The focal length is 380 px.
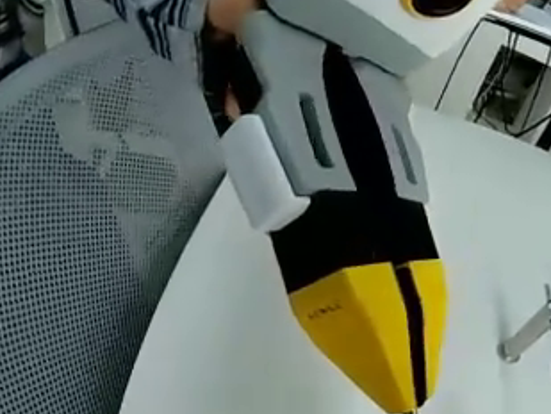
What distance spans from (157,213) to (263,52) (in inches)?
8.31

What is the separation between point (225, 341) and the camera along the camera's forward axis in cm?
22.2

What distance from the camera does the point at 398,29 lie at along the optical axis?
119 mm

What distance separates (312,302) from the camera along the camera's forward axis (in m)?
0.10

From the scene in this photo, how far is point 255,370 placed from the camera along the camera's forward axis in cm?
20.8

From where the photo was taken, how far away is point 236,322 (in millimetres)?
232

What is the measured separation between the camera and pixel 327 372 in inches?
8.16

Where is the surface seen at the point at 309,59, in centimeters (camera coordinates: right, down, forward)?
(0.8, -4.8, 11.6)

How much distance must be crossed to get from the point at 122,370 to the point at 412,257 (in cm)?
22.2

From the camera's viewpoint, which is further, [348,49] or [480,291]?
[480,291]

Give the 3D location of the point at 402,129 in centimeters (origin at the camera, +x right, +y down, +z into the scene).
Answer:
(4.8, -3.2, 14.3)

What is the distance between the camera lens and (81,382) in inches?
7.98

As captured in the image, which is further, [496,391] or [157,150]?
[157,150]

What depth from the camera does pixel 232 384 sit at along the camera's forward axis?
20.1 centimetres

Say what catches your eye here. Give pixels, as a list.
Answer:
- mesh chair (32, 382)

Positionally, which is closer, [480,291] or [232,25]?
[232,25]

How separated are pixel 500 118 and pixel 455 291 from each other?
2404 millimetres

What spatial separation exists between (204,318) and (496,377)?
200mm
